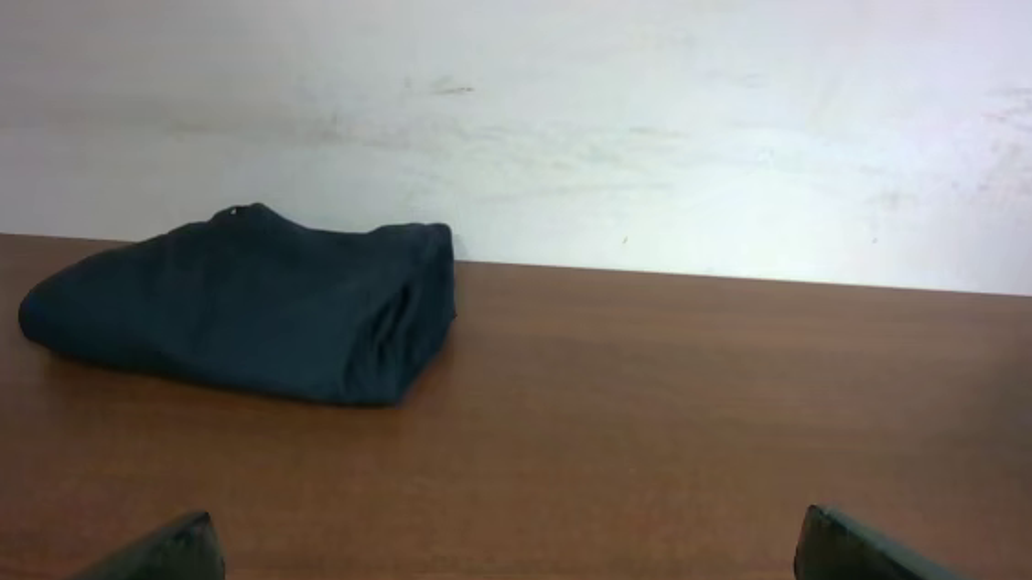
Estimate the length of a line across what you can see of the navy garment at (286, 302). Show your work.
True size ≈ 28.3 cm
Endpoints: (52, 277), (450, 321)
Size in the image = sqrt((450 - 52)^2 + (321 - 277)^2) = 400 px
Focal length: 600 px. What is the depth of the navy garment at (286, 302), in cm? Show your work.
Distance from the camera = focal length * true size / size in the image = 600 * 28.3 / 400 = 42.5 cm
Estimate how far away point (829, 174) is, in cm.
58.9
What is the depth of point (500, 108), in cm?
55.9
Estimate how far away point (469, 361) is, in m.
0.46
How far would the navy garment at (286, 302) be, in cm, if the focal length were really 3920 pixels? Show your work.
Distance from the camera = focal length * true size / size in the image = 3920 * 28.3 / 400 = 277.3 cm
